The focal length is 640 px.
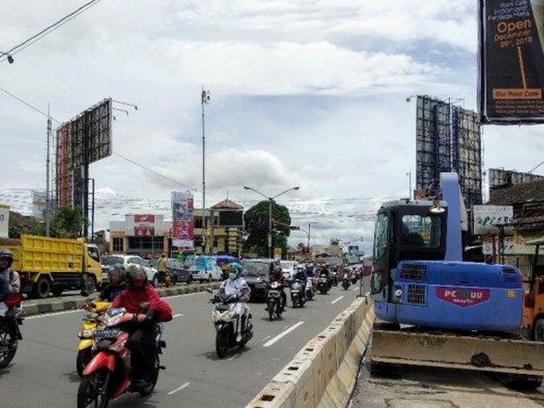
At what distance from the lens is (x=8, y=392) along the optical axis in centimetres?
752

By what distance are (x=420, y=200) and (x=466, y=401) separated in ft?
14.7

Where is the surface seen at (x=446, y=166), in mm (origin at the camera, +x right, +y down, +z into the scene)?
(12588, -2727, 46676)

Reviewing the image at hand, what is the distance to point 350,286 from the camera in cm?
4977

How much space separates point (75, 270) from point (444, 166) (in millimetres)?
29671

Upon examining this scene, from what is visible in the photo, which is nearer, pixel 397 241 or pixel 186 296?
pixel 397 241

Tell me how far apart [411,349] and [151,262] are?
3578cm

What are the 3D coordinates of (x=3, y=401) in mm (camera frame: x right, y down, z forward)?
(-2969, 2180, 7062)

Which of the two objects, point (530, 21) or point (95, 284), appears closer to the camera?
point (530, 21)

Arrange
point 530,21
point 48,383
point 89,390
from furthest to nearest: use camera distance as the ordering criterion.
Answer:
point 530,21 > point 48,383 > point 89,390

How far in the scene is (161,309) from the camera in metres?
7.08

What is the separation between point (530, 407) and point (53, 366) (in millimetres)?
6531

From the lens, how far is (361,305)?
14.9 meters

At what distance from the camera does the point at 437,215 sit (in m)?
11.1

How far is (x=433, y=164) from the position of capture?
48451 mm

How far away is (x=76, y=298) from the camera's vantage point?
23545 mm

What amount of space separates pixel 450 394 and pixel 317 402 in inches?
136

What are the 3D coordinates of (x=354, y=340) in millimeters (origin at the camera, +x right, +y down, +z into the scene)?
(1480, 2428, 11506)

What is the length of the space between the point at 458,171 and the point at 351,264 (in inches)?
1244

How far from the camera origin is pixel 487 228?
1791cm

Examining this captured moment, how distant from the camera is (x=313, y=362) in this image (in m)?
5.67

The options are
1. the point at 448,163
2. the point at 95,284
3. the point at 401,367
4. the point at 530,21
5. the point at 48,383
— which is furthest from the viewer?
the point at 448,163

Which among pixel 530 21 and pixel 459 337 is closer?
pixel 459 337
